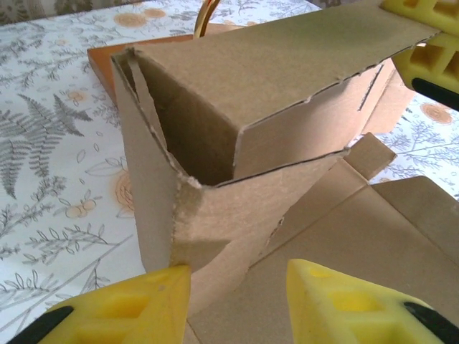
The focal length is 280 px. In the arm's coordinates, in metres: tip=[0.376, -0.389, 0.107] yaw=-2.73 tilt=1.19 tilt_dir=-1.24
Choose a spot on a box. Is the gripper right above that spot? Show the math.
Box: at (389, 234)
Where the gripper would land: (210, 332)
Error right in the image ≈ 0.137 m
Error up in the image ≈ 0.072 m
Image right, in the arm's axes = (cos(yaw), sin(yaw)) = (cos(-2.73), sin(-2.73)) = (-0.916, -0.400)
Image up, in the arm's axes = (-sin(yaw), cos(yaw)) = (0.400, -0.916)
Move = error right × image right + error up × image up = 0.137 × (-0.916, -0.400) + 0.072 × (0.400, -0.916) = (-0.097, -0.121) m
New position = tip + move = (0.376, -0.389) + (-0.097, -0.121) = (0.279, -0.510) m
Length of the move = √((-0.097)² + (-0.121)²) = 0.155 m
Lined up (within 0.02 m)? 0.155 ≥ 0.02, so no
